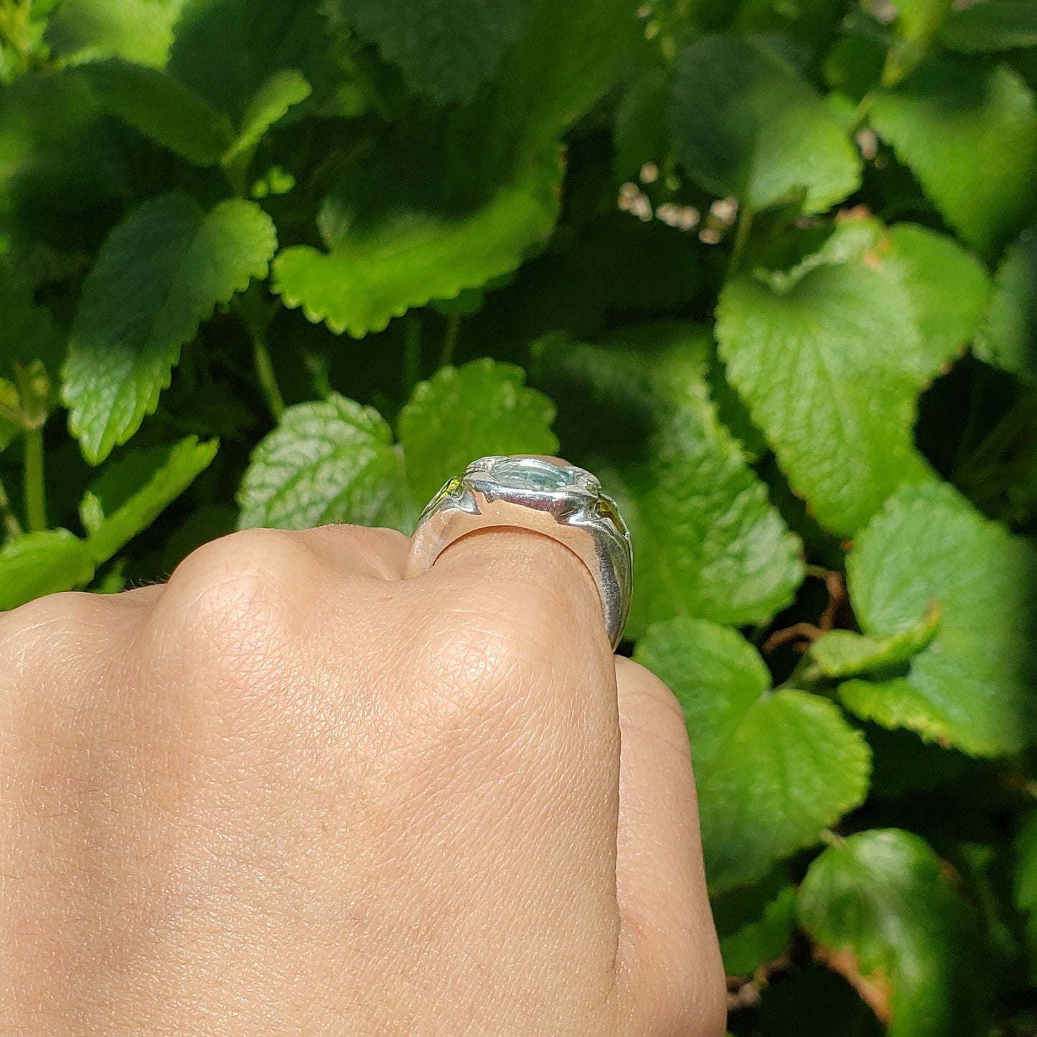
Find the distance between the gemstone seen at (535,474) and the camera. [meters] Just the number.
0.164
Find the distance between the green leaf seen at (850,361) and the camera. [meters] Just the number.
0.236
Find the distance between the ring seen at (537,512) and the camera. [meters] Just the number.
0.161
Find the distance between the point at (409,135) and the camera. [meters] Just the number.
0.237
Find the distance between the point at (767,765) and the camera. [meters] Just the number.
0.224
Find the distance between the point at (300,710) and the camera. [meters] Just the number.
0.146
